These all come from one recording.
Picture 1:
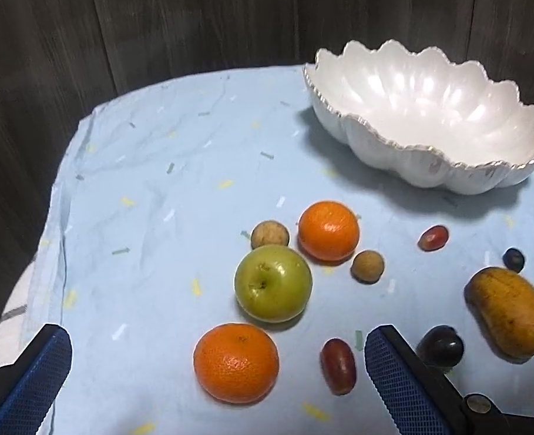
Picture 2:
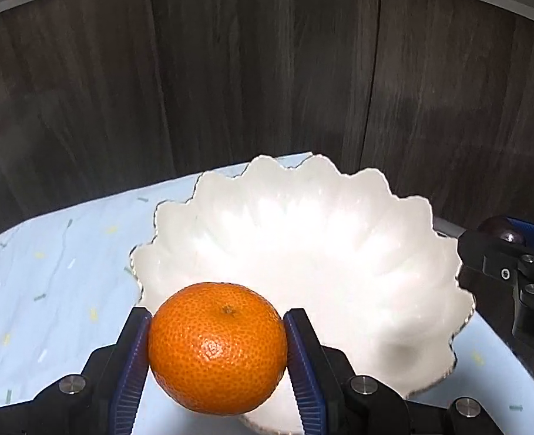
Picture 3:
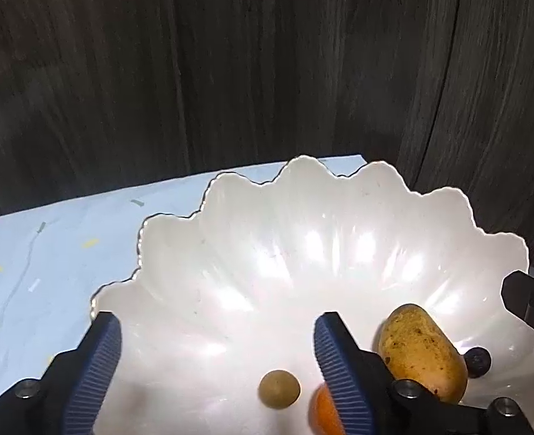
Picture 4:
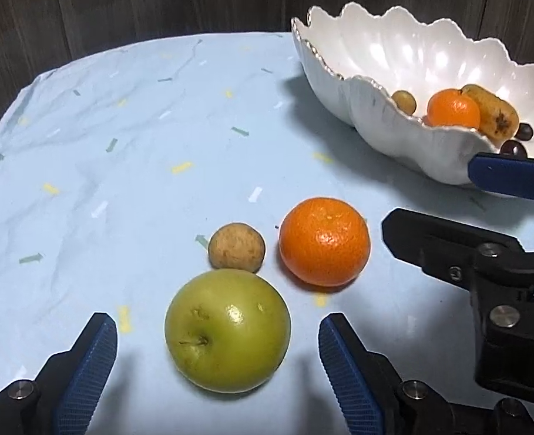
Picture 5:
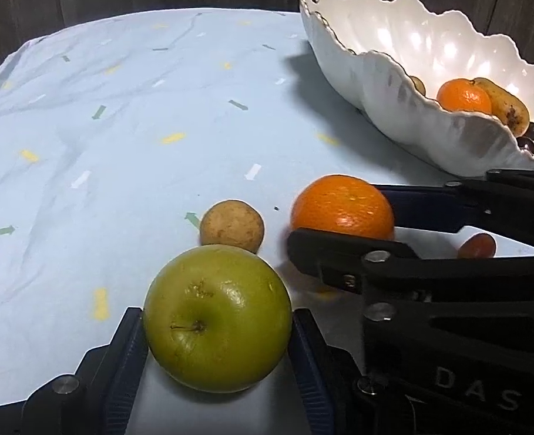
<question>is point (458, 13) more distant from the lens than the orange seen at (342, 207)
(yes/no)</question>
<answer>yes</answer>
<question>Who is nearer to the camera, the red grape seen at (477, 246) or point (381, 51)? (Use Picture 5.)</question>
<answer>red grape seen at (477, 246)</answer>
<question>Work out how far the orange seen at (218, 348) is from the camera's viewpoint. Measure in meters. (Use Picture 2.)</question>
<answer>0.091</answer>
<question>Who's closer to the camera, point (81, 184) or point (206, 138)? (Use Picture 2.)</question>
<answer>point (81, 184)</answer>
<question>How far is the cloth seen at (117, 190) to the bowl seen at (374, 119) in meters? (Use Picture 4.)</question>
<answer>0.167</answer>
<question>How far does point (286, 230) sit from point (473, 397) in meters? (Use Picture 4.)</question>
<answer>0.126</answer>
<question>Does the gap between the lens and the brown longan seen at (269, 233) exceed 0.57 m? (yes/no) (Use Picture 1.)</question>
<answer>no</answer>
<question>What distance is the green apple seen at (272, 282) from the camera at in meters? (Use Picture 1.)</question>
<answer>0.206</answer>
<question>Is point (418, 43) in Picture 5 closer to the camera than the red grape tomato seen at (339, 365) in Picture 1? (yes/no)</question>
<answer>no</answer>
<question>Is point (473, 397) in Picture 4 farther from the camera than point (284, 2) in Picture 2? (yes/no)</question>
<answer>no</answer>
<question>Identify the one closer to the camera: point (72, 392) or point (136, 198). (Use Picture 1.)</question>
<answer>point (72, 392)</answer>
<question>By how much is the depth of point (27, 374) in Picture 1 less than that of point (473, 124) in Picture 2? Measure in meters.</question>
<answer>0.318</answer>
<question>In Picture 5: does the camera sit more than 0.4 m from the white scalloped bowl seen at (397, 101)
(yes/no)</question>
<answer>no</answer>
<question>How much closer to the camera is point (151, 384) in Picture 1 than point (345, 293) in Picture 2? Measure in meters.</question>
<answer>0.144</answer>
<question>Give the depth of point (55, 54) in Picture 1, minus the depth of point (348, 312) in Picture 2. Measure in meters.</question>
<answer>0.098</answer>
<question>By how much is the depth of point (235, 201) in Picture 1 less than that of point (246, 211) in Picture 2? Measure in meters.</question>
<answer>0.066</answer>
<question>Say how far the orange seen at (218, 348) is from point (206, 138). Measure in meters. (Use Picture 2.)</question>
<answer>0.596</answer>
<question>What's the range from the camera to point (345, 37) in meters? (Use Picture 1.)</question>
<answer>0.666</answer>
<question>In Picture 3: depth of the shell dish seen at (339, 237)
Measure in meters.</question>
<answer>0.272</answer>
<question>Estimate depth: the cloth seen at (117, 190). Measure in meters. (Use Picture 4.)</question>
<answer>0.215</answer>
